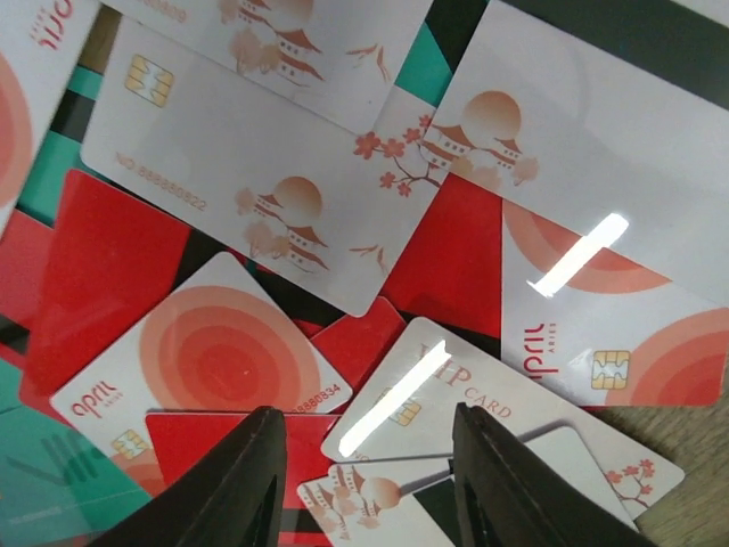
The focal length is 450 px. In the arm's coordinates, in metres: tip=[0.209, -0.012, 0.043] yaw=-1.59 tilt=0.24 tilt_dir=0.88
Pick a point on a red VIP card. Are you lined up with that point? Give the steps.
Red VIP card: pixel (26, 238)
Spot straight below the gripper: (386, 376)
Gap right in the picture ≈ -0.106 m
Gap up in the picture ≈ 0.034 m
Picture right, in the arm's axes = (cos(yaw), sin(yaw)) = (cos(-1.59), sin(-1.59)) = (-0.019, -1.000)
Picture up, in the arm's axes = (-sin(yaw), cos(yaw)) = (1.000, -0.019)
Move = gap right × picture right + gap up × picture up = -0.106 × (-0.019, -1.000) + 0.034 × (1.000, -0.019) = (0.036, 0.105) m
New position = tip + move = (0.209, -0.012) + (0.036, 0.105) = (0.245, 0.093) m
Length of the move = √(0.036² + 0.105²) = 0.111 m
Lined up (within 0.02 m)? 0.111 ≥ 0.02, so no
